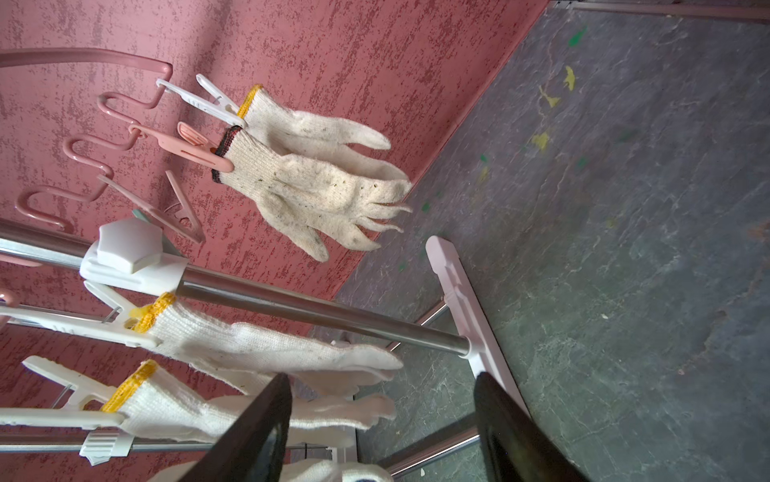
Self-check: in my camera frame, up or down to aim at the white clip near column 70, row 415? down
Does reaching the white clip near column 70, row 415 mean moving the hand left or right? left
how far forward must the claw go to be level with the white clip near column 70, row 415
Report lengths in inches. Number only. 1
